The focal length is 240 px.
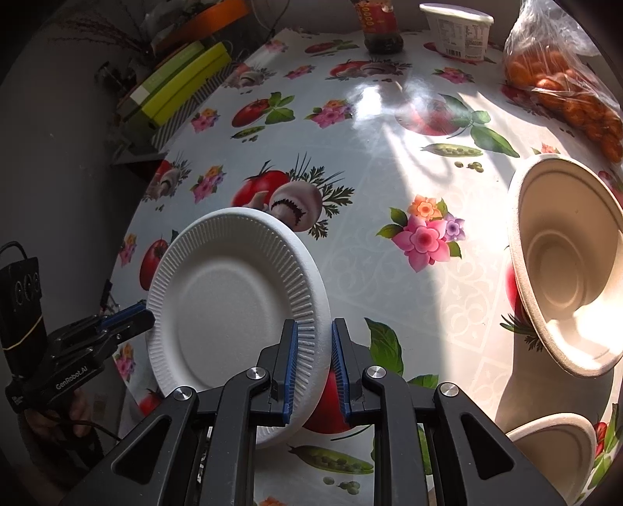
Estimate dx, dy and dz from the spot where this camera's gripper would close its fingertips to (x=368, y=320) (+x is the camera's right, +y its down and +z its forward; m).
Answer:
(0.035, -0.001, 0.016)

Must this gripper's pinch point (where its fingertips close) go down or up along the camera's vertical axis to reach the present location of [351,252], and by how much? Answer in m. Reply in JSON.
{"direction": "up", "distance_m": 0.045}

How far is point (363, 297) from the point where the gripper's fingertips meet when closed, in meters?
0.04

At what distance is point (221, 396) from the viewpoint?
2.55 inches

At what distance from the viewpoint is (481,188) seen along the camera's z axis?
14.4 centimetres

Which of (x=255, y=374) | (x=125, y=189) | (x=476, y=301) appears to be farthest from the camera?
(x=125, y=189)

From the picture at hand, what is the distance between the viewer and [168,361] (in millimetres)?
164

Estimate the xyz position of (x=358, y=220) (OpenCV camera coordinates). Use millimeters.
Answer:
(35, -32, 172)

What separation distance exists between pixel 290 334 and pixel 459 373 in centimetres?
10.4

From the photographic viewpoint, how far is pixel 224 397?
6.4cm

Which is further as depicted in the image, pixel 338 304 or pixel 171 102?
pixel 171 102

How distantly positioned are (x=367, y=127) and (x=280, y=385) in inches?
9.04

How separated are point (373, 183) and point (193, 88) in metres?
0.53

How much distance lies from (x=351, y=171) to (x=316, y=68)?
0.27 meters

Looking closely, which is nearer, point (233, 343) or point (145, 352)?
point (233, 343)

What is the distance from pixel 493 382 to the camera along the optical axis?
3.98 inches

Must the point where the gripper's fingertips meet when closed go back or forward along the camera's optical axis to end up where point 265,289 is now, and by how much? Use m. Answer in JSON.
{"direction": "forward", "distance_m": 0.021}

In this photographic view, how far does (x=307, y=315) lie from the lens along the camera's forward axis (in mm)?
126

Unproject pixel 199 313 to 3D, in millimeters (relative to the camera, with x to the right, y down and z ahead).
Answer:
(-89, 39, 172)

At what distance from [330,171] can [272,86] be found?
25.8 cm

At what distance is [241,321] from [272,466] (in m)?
0.11

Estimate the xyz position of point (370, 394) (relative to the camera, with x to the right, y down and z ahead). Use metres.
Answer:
(0.020, 0.044, 0.072)

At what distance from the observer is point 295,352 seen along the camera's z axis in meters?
0.10

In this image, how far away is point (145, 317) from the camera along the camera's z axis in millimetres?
166

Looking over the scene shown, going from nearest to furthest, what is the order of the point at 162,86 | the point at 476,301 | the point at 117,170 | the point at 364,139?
the point at 476,301
the point at 364,139
the point at 162,86
the point at 117,170

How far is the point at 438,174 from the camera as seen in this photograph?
6.34 inches

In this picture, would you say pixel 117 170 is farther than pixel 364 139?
Yes
